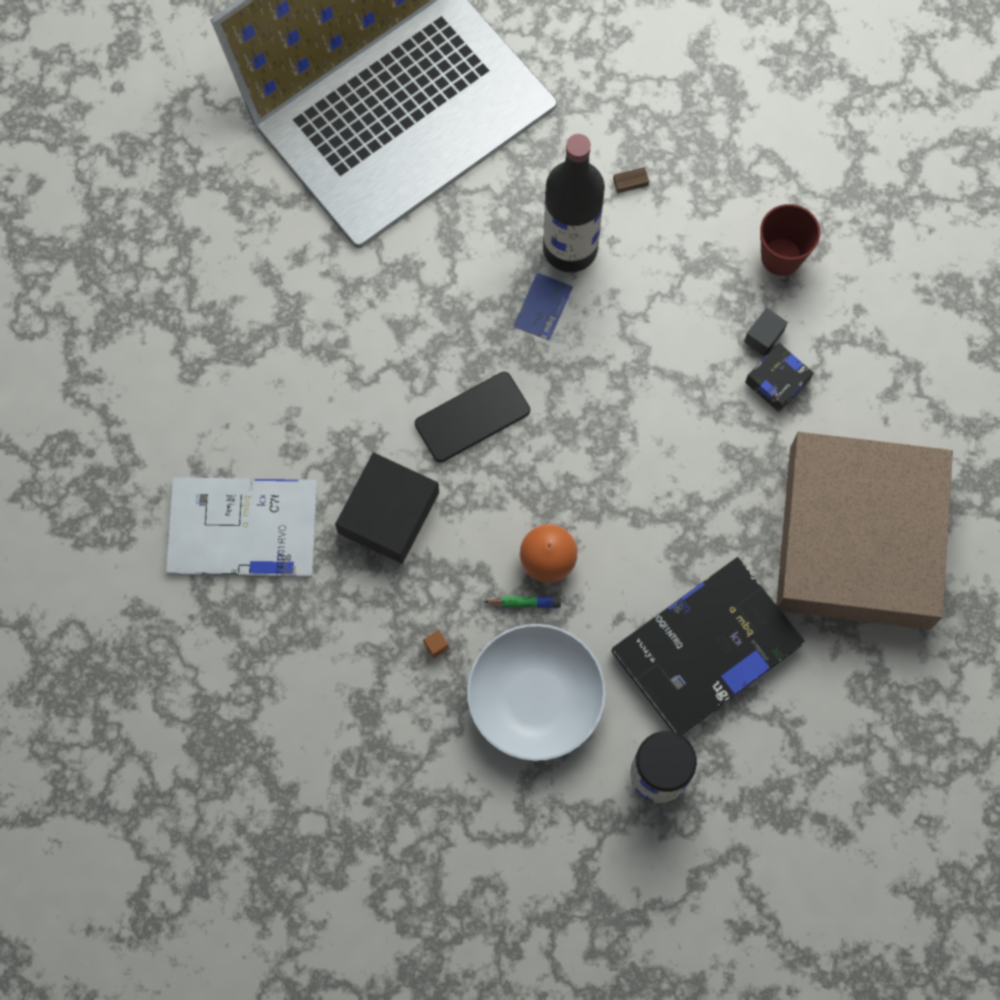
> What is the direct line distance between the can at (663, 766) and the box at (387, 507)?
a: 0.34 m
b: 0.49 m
b
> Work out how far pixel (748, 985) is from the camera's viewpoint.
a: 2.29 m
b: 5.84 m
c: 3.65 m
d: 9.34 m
a
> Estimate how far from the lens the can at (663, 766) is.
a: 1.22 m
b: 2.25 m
b
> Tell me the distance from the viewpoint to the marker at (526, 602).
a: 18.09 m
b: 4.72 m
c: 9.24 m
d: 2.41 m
d
